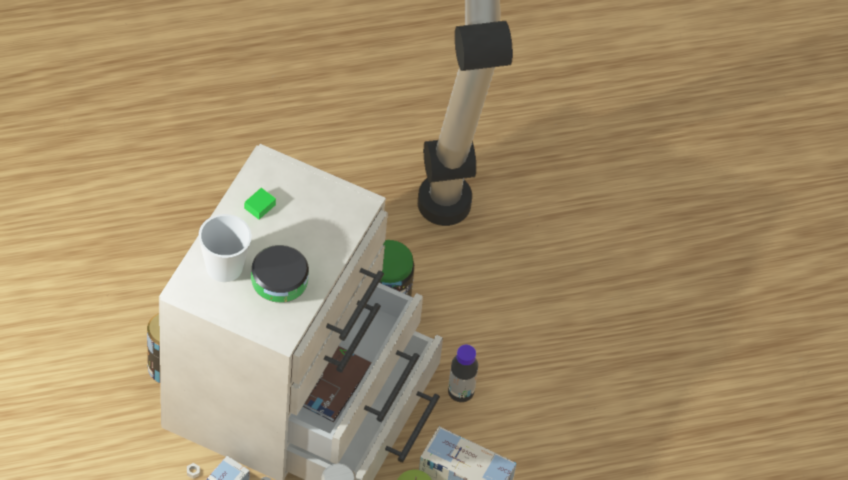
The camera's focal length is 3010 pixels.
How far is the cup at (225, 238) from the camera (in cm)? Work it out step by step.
True size ~ 9.9 cm
Edge pixels: (225, 214), (225, 281)
Size in pixels = 281 - 214 = 67 px
Depth = focal length * true size / size in pixels = 3010 * 9.9 / 67 = 444.8 cm
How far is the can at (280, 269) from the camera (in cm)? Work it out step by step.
True size ~ 8.8 cm
Edge pixels: (280, 245), (280, 302)
Size in pixels = 302 - 245 = 57 px
Depth = focal length * true size / size in pixels = 3010 * 8.8 / 57 = 464.7 cm
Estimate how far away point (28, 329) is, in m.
4.830
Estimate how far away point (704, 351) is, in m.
4.891
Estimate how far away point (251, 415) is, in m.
4.582
